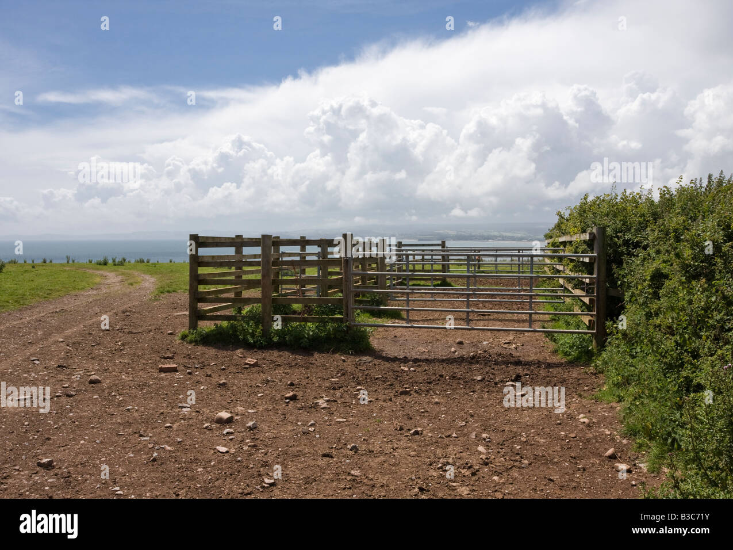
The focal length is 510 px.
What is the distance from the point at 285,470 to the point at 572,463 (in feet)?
8.46

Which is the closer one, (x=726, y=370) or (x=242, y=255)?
(x=726, y=370)

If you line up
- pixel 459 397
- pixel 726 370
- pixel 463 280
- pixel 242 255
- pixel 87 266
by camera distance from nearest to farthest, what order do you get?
pixel 726 370 → pixel 459 397 → pixel 242 255 → pixel 463 280 → pixel 87 266

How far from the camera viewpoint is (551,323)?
11.1 metres

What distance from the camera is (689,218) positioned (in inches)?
231

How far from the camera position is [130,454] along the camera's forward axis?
15.6 feet

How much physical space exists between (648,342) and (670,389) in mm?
937

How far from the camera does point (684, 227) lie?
5444 millimetres

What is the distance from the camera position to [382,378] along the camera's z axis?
7.51 meters

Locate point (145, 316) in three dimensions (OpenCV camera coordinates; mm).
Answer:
(-5442, 1028, 12556)

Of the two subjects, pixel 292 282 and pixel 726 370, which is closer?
pixel 726 370

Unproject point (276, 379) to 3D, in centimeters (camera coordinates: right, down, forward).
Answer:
(-131, 153, 743)

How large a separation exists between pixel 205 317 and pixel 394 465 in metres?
6.63

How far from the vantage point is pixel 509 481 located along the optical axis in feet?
14.0

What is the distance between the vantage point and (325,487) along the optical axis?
4.12 m

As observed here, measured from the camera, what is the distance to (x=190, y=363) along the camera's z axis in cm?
835

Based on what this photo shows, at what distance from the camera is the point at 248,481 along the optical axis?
4211 millimetres

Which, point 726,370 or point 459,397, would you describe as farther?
point 459,397

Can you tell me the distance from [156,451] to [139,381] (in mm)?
2800

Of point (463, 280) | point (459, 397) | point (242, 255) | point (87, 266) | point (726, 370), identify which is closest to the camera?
point (726, 370)

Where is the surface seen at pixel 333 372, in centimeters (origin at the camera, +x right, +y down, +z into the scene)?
(-50, 149, 780)

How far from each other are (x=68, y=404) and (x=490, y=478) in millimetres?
5075

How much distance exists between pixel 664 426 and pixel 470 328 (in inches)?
177
